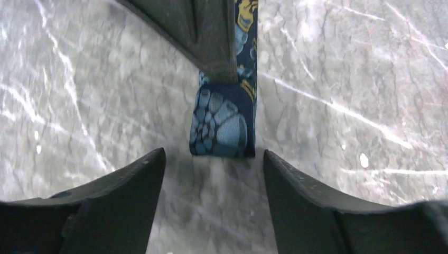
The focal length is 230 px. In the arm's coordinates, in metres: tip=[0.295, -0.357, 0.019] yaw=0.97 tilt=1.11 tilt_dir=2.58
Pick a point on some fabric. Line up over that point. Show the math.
Fabric: pixel (224, 112)
Going straight down, the gripper lands at: (214, 155)
Error right in the image ≈ 0.009 m
Error up in the image ≈ 0.019 m
Image right, in the arm's axes = (cos(yaw), sin(yaw)) = (cos(0.97), sin(0.97)) = (0.565, 0.825)
Image up, in the arm's axes = (-sin(yaw), cos(yaw)) = (-0.825, 0.565)
Move = error right * image right + error up * image up = 0.009 * (0.565, 0.825) + 0.019 * (-0.825, 0.565) = (-0.011, 0.018) m
Goal = tip + move = (0.295, -0.357) + (-0.011, 0.018) = (0.284, -0.339) m
Length of the move = sqrt((-0.011)^2 + 0.018^2) = 0.021 m
Lined up before moving (within 0.02 m)? 0.021 >= 0.02, so no
